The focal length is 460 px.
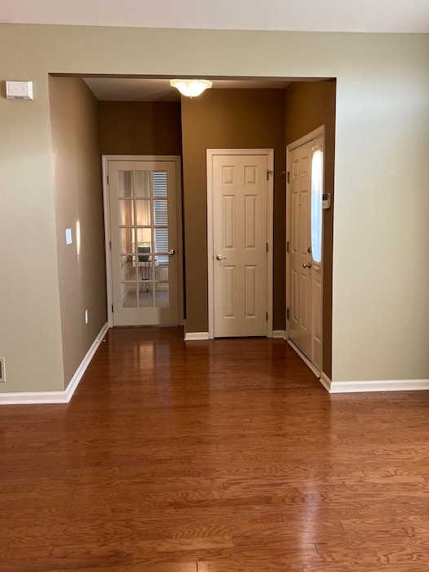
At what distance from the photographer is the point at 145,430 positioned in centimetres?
301

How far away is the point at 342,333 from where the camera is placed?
353 cm

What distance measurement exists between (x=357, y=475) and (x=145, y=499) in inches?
43.4

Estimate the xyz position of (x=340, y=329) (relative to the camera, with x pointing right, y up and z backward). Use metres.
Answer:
(0.95, -0.32, -3.52)

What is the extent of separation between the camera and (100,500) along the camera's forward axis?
2.28 m

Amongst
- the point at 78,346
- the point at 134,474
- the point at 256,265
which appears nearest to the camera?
the point at 134,474

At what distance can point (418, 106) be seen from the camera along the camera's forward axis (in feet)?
10.9

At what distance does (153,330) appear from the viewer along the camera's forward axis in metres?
5.55

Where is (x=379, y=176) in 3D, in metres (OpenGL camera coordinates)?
(1.22, 0.81, -3.37)

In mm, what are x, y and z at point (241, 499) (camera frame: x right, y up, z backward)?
(132, -1032, -2282)

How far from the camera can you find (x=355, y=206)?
11.1 ft

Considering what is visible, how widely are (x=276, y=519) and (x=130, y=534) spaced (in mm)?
653

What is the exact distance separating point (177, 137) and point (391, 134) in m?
2.82

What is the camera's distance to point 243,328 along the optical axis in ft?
16.9

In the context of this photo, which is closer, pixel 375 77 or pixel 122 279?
pixel 375 77

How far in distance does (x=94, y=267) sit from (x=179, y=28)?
8.65 ft

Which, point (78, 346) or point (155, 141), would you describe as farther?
point (155, 141)

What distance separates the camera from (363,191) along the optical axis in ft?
11.1

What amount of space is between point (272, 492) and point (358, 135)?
2.46 meters

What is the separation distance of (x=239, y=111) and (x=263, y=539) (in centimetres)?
403

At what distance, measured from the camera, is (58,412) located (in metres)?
3.26

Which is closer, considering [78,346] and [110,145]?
[78,346]

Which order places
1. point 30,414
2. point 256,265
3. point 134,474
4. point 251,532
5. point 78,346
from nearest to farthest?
point 251,532 < point 134,474 < point 30,414 < point 78,346 < point 256,265
